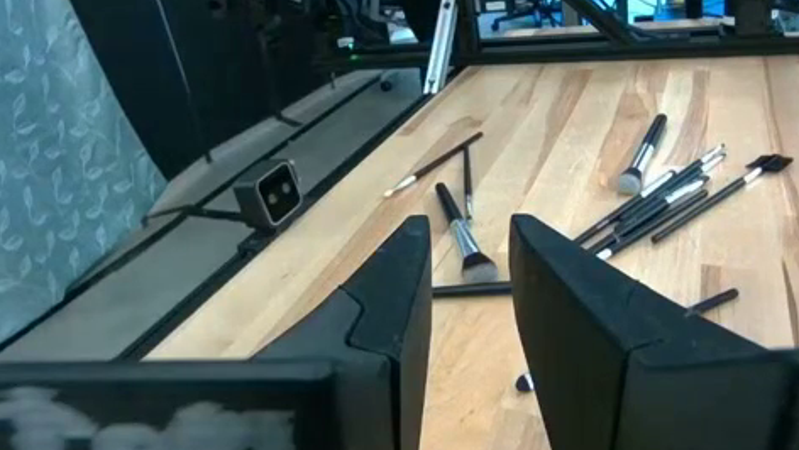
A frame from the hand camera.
whats the distance gripper tips -> the makeup brush near (476, 269)

0.266 metres

